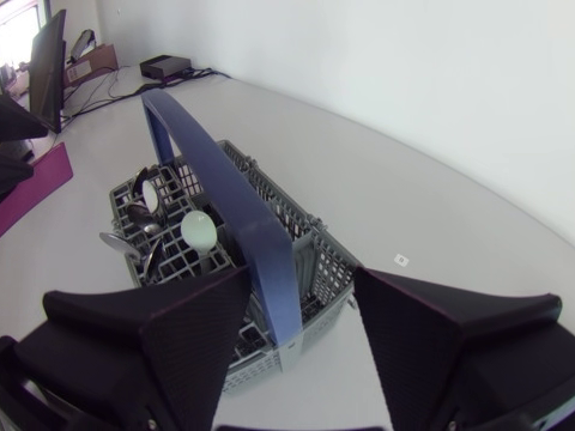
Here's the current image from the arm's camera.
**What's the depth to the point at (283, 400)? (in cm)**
22.1 centimeters, roughly.

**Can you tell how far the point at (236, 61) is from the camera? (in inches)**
It's 28.6 inches away.

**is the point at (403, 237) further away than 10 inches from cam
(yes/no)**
Yes

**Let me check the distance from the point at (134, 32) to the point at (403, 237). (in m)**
1.641 meters or so.

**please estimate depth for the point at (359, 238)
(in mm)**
The camera is 355 millimeters from the point at (359, 238).

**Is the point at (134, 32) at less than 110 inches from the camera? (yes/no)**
Yes

